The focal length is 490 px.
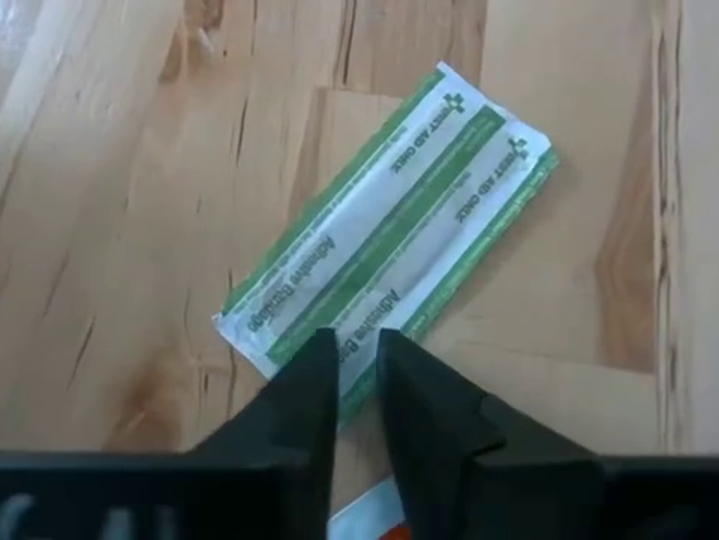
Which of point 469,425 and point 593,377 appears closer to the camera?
point 469,425

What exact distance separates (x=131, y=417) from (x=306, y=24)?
0.107 meters

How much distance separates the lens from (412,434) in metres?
0.081

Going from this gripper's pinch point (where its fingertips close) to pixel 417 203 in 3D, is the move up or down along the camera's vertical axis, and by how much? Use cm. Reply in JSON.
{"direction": "up", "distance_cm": 3.5}

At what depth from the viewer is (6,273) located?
0.358 ft

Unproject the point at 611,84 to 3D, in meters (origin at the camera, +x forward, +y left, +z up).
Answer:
(0.124, -0.062, 0.045)

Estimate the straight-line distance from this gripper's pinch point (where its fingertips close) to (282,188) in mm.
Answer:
44

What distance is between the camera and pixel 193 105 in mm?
122

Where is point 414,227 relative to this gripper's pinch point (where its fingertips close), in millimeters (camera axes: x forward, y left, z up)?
(1, -11, 29)

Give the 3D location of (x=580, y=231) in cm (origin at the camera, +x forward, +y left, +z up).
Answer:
(11.3, -4.9, 0.9)

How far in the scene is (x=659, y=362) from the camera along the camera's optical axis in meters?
0.106

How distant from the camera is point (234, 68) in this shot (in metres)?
0.125

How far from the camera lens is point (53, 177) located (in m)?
0.116

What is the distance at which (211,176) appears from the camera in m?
0.116

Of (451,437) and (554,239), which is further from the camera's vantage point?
(554,239)

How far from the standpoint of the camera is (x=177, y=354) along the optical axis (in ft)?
0.343

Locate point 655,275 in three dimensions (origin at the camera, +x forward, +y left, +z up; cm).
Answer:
(11.1, -6.4, -0.1)

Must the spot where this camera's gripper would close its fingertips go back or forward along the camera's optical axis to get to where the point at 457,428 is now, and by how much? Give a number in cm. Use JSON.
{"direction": "back", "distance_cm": 4.4}

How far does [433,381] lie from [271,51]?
0.095m

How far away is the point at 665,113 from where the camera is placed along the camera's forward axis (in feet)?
0.400

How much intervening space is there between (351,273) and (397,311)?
13 mm

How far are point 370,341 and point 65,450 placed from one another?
0.229ft

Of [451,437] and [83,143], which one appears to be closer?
[451,437]

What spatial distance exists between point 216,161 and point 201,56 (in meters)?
0.032

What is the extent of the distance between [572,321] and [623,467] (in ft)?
0.246
